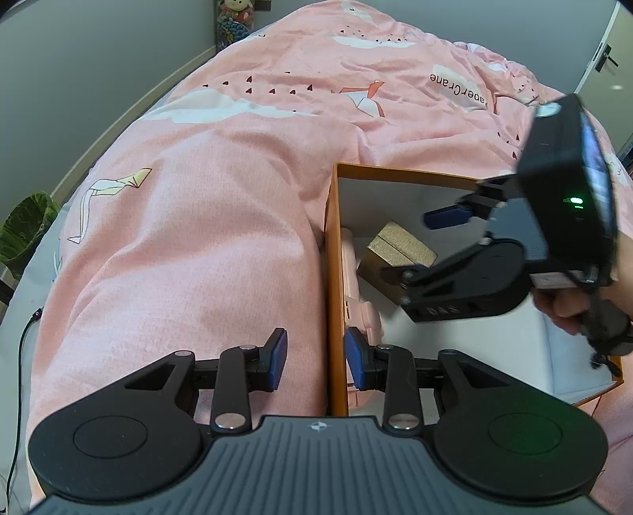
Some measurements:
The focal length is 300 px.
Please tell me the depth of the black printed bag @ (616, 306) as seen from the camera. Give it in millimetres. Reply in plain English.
The camera can't see the black printed bag from here.
